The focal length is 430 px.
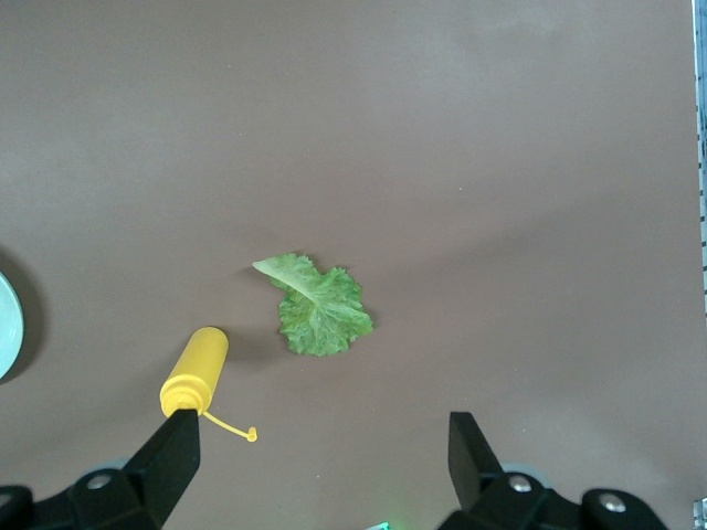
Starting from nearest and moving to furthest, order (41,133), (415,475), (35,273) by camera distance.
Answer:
(41,133), (35,273), (415,475)

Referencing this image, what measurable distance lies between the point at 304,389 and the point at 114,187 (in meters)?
0.342

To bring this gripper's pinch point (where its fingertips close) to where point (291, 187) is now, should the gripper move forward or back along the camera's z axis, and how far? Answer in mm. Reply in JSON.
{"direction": "forward", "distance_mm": 349}

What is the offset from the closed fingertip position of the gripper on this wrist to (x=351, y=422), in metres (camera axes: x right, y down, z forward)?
(0.004, 0.160, 0.439)

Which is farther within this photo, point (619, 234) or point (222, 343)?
point (619, 234)

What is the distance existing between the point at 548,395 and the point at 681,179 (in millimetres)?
364

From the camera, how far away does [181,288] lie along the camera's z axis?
0.521 m

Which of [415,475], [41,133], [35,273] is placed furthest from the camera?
[415,475]

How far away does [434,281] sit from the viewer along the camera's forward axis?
1.874 ft

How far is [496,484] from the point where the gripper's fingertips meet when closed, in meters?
0.074

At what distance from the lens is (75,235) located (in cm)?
48.7

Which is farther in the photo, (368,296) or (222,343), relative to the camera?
(368,296)

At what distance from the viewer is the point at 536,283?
0.598 metres

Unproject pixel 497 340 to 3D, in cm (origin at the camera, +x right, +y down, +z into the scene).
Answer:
(20.2, 10.5, 60.9)

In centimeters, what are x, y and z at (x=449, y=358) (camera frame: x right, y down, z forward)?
(13.1, 12.9, 60.4)

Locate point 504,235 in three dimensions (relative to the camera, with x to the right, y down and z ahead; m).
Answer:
(0.199, -0.042, 0.573)

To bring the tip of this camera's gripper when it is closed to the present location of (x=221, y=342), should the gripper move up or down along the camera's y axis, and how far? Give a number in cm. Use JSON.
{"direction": "down", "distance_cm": 3.2}

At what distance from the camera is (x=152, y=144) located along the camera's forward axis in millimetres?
478

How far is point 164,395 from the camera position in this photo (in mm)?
401

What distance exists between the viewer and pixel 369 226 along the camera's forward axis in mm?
540

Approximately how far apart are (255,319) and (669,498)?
0.783 metres

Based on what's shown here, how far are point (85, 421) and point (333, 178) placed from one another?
440mm

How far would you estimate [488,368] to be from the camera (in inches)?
24.34

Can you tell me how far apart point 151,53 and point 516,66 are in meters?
0.423

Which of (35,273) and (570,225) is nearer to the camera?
(35,273)

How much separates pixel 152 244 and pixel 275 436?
0.996 ft

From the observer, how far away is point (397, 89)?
0.507m
